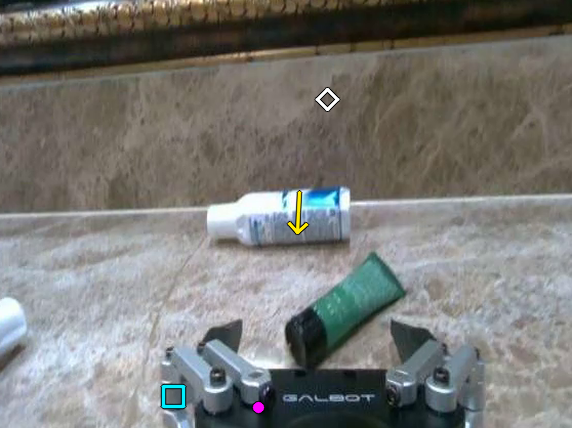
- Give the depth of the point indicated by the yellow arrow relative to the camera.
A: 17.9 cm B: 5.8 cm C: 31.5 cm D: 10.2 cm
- C: 31.5 cm
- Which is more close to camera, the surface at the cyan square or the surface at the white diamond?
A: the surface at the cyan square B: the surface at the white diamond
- A: the surface at the cyan square
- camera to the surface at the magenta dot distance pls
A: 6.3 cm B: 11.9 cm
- B: 11.9 cm
